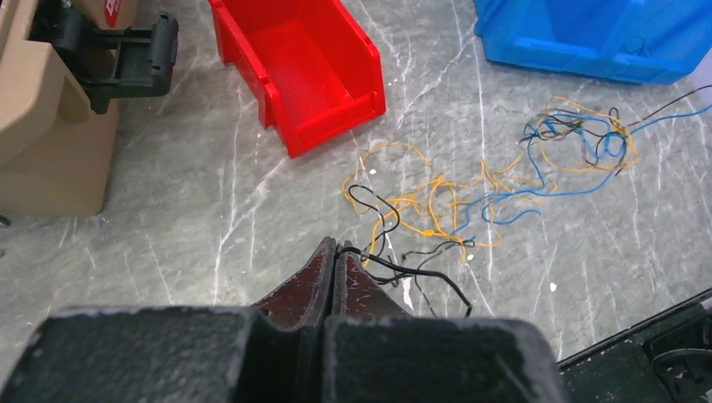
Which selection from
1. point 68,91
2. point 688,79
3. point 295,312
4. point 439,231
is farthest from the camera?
point 688,79

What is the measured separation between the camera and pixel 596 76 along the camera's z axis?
1.795 feet

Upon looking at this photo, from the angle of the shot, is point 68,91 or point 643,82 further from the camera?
point 643,82

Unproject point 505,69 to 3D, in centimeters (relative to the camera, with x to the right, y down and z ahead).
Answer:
(20.8, -18.4, 50.7)

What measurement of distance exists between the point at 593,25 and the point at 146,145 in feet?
1.85

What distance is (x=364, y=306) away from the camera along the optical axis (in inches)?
3.19

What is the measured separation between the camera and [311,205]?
378 millimetres

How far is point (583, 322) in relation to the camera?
0.41 m

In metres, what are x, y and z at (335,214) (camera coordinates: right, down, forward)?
(-0.021, 0.014, 0.381)

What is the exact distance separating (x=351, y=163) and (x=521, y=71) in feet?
0.97

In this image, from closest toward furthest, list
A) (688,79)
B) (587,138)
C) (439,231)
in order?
(439,231) → (587,138) → (688,79)

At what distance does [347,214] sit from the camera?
38.4 centimetres

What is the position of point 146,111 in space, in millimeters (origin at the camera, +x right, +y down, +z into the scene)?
(-212, -91, 367)

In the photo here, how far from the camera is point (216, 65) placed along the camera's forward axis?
40.2 centimetres

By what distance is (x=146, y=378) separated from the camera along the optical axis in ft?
0.10

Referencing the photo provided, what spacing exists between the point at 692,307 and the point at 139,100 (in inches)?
27.15

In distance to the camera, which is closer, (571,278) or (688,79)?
(571,278)

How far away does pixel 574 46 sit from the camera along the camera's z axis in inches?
18.50

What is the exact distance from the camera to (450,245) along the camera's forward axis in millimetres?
401

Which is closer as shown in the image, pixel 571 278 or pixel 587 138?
pixel 571 278

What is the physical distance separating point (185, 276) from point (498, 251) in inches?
12.84

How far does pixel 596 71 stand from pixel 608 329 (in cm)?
34.2

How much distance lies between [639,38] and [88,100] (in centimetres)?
73.4
